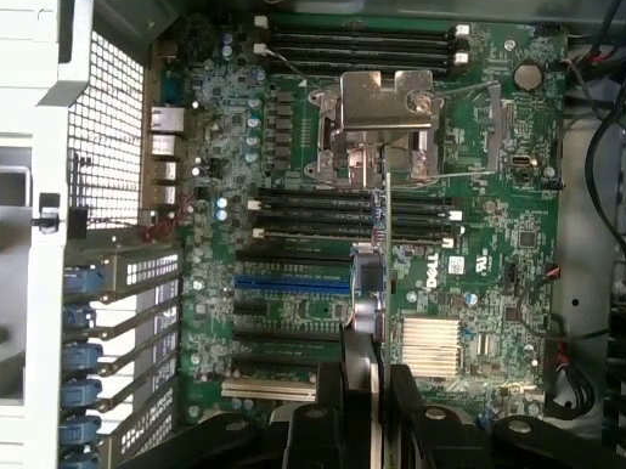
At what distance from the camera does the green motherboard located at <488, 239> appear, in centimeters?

36 centimeters

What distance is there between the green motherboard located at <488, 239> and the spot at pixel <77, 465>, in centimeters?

30 centimeters

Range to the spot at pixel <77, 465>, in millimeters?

255 millimeters

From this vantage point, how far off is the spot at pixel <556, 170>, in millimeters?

349 millimeters

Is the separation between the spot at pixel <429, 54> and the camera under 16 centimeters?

nope

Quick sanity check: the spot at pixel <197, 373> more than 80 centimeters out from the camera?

nope

